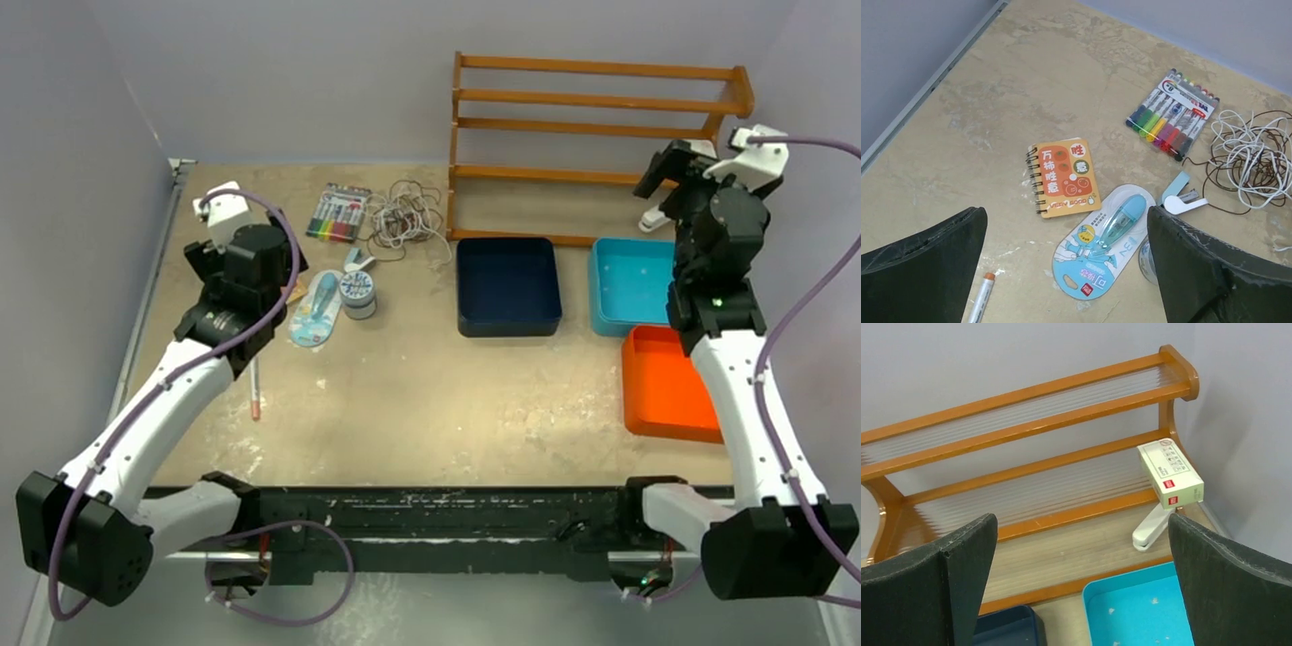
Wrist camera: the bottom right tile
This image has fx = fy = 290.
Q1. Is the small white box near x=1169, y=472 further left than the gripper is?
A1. Nope

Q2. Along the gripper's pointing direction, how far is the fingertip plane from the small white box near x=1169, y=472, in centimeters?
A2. 18.0 cm

